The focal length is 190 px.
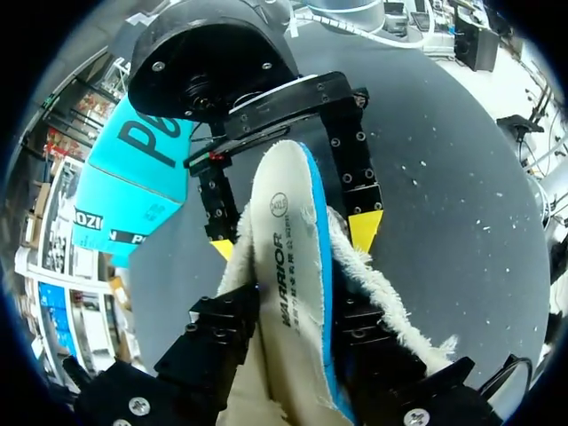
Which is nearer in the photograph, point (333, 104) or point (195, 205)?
point (333, 104)

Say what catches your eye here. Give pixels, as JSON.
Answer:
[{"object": "insole", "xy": [288, 267]}]

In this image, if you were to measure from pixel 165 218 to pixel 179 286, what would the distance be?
10.8cm

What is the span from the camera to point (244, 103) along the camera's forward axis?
3.63 inches

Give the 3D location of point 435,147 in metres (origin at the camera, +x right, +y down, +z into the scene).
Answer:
(0.124, -0.060, 0.115)

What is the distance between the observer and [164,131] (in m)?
0.220

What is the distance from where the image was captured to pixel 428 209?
111mm

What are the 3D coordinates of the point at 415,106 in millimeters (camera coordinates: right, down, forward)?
(125, -111, 129)

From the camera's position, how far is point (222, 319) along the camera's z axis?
0.070 metres

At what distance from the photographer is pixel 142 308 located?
0.244 meters

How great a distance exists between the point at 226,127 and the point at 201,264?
0.153 m

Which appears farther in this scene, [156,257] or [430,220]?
[156,257]

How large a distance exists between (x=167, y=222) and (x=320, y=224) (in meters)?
0.258

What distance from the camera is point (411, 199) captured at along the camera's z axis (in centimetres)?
11.8

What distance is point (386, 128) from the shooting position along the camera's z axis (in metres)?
0.138

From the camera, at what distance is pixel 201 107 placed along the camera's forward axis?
0.085 meters

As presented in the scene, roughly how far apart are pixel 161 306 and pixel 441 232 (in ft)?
1.132

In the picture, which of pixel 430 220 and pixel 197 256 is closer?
pixel 430 220
